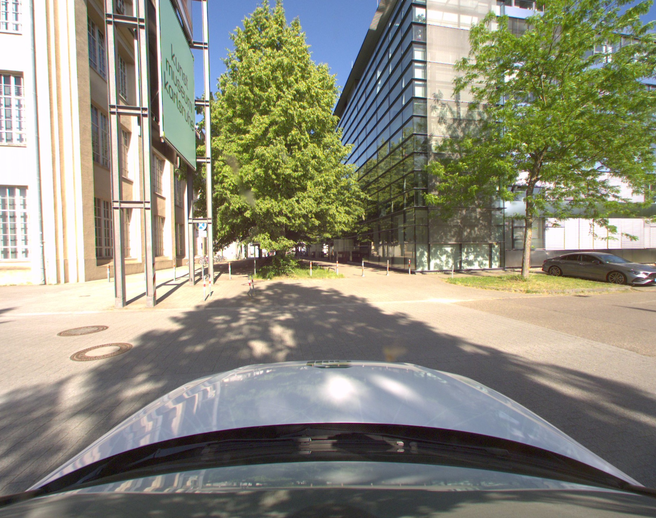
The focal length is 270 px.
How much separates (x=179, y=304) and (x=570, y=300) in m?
12.8

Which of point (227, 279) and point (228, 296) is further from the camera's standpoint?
point (227, 279)

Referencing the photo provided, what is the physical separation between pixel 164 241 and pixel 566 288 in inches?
1127

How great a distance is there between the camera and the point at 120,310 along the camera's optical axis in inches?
313

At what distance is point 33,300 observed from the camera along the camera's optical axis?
30.3 feet

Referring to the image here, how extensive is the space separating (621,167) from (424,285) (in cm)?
903

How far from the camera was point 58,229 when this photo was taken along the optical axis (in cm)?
1303

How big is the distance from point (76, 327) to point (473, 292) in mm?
12132

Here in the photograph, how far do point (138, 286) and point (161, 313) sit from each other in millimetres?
6353

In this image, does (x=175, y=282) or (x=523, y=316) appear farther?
(x=175, y=282)

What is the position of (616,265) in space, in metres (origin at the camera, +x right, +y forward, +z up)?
(13.23, 12.70, -0.27)

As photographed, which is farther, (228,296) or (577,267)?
(577,267)

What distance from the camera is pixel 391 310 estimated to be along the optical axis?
25.1 ft

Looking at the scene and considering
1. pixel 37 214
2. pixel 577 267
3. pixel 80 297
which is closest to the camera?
pixel 80 297

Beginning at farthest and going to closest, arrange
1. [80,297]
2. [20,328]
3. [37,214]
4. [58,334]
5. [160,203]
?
[160,203]
[37,214]
[80,297]
[20,328]
[58,334]

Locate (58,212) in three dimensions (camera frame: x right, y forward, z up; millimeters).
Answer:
(-12994, 13067, 2213)

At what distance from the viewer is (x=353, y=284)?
13.0 metres

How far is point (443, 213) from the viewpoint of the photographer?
1626cm

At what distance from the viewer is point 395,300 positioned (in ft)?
31.7

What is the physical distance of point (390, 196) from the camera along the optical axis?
1992cm

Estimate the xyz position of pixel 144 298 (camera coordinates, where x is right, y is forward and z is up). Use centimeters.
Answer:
(-648, 964, -136)

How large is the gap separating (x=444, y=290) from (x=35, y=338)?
39.5ft

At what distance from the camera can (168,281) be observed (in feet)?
45.6
